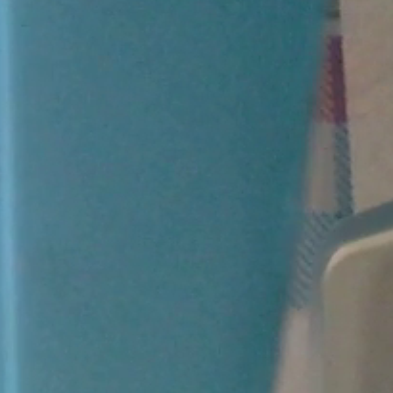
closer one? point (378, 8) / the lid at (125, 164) the lid at (125, 164)
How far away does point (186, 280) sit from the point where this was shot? 4.3 centimeters
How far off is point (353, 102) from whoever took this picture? 67.5 centimeters
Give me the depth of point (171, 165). 4.2 centimeters
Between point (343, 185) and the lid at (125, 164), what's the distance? 68.7 centimeters
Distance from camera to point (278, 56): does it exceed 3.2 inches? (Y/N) N
